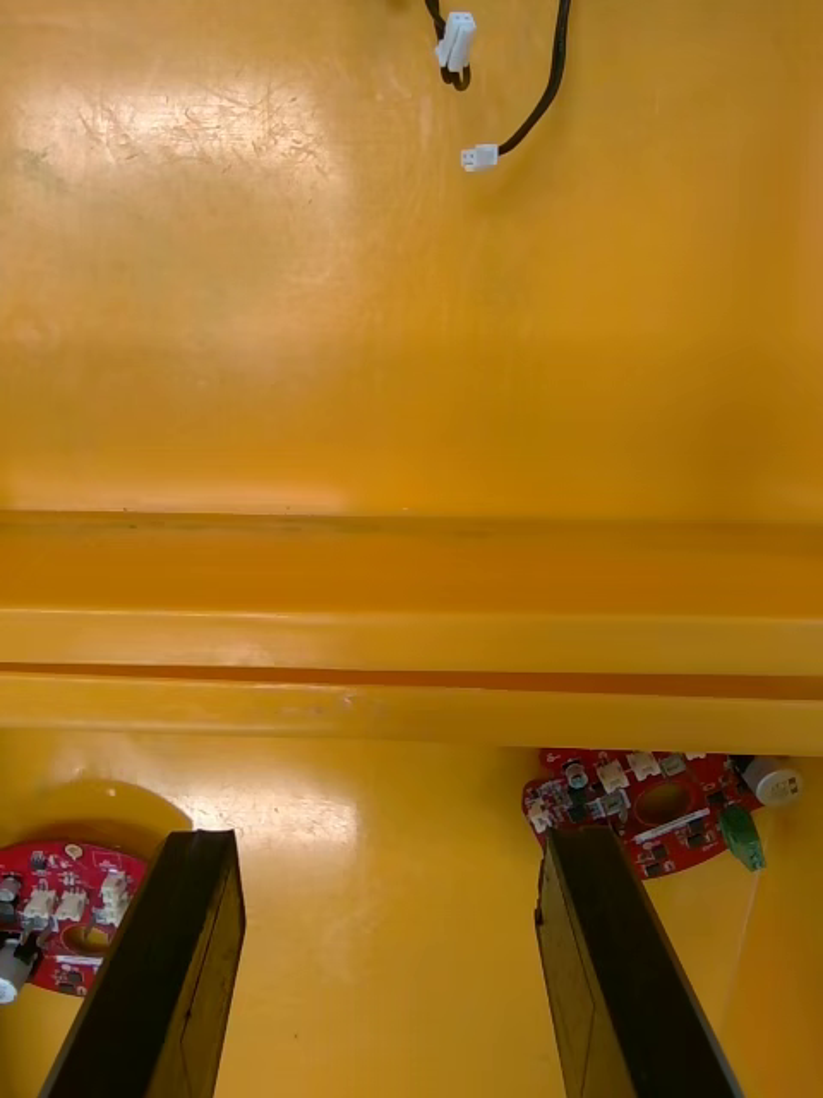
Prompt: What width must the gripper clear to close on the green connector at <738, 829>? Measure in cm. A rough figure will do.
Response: 1 cm

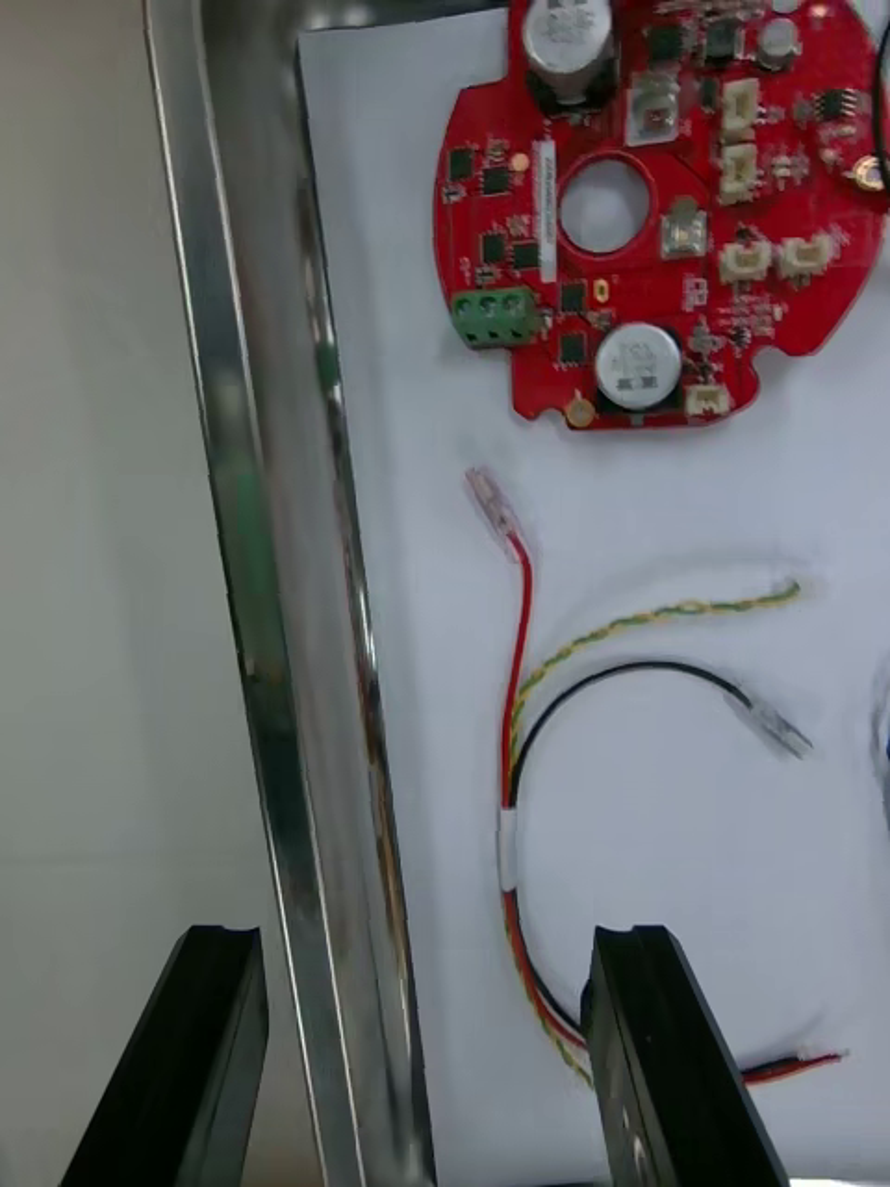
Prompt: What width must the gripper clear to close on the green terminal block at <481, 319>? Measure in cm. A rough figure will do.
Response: 1 cm

